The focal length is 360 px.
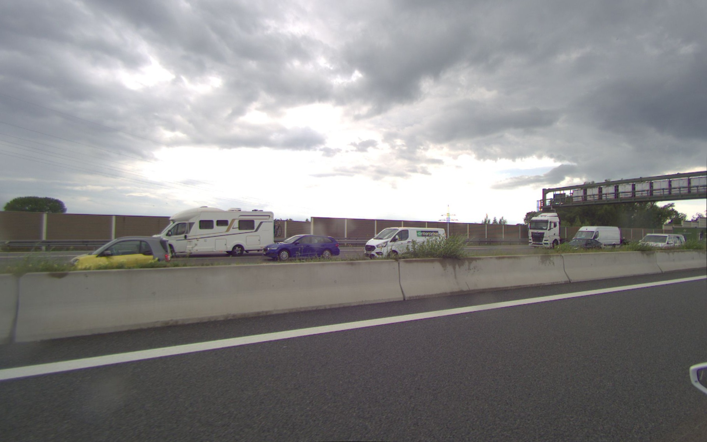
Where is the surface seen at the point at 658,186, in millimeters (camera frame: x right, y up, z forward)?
(35344, 4130, 42309)

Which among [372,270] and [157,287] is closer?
[157,287]

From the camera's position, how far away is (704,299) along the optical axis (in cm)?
779

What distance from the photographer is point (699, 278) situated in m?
11.0

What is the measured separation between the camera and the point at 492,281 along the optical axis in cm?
891

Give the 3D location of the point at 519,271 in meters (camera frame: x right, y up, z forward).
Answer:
(4.33, -1.22, 9.63)

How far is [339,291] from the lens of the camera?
22.4 feet

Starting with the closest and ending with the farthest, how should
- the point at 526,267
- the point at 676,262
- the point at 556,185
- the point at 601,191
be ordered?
the point at 526,267 → the point at 676,262 → the point at 601,191 → the point at 556,185

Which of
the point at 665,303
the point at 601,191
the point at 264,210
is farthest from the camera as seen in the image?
the point at 601,191

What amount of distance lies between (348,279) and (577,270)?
7943 mm

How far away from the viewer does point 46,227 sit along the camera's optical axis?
31.8 meters

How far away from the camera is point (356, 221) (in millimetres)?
39638

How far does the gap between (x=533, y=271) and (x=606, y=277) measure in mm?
3002

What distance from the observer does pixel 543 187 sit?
55.7m

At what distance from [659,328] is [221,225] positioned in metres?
21.3

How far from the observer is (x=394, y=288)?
24.4 ft

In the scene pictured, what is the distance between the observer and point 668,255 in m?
14.5

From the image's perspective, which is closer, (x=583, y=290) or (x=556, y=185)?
(x=583, y=290)

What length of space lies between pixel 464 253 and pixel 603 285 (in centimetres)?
393

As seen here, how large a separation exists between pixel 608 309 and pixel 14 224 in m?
41.1

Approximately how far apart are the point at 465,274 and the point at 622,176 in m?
49.9

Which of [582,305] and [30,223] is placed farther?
[30,223]

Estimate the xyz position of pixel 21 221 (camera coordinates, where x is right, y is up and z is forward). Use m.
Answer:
(-28.46, 0.14, 30.87)
